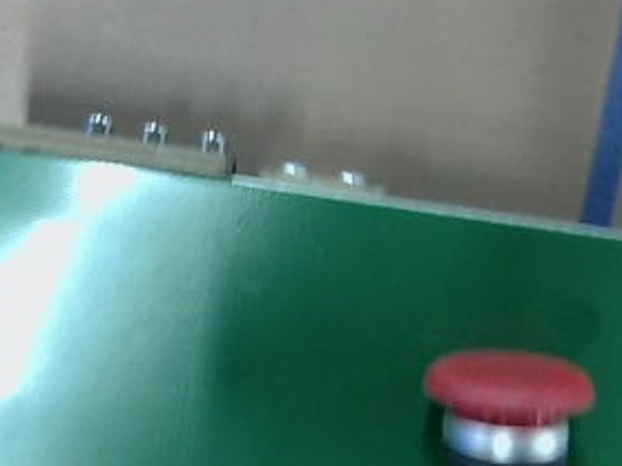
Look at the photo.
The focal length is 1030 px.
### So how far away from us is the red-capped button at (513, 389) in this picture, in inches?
around 9.9 inches

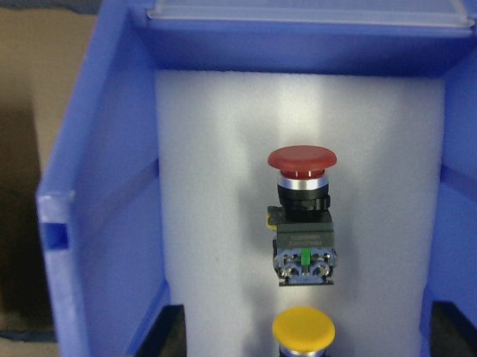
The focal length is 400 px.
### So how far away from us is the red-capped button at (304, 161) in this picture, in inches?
around 8.4 inches

